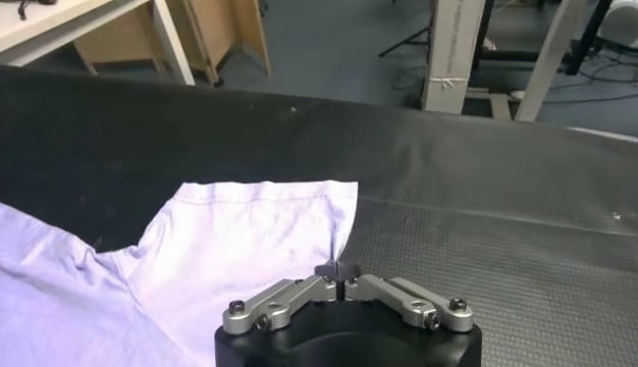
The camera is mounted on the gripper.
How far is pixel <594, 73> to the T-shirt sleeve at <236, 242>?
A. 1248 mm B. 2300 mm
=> B
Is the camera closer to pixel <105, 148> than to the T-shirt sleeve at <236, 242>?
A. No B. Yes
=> A
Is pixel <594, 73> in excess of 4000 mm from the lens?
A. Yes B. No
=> B
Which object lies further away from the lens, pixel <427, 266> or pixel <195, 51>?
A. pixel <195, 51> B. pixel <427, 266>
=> A
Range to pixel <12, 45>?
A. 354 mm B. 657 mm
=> B
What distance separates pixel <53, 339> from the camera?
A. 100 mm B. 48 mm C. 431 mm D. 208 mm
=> D
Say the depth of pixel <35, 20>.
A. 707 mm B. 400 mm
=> A
